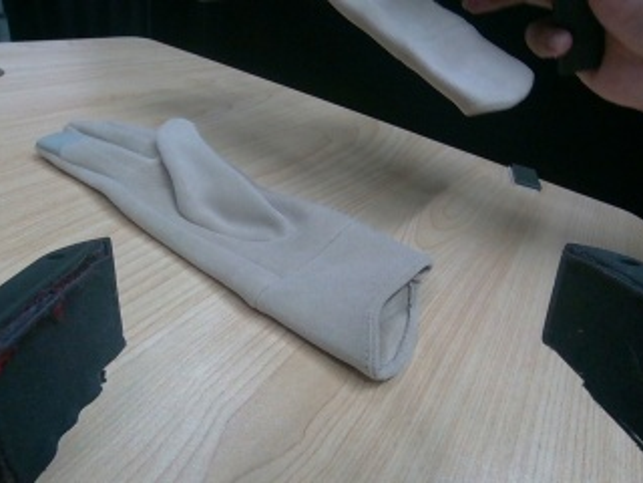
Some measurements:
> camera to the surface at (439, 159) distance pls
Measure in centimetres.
38.2
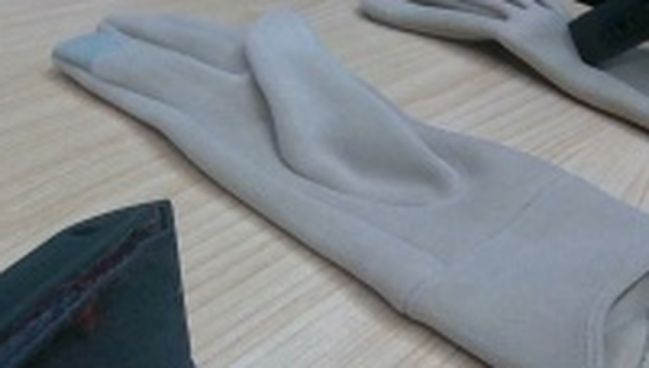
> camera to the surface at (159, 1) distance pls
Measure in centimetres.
36.9
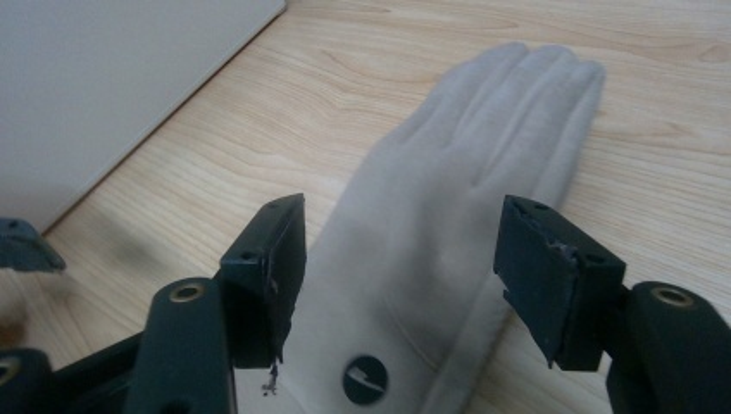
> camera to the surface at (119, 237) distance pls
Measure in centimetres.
22.4
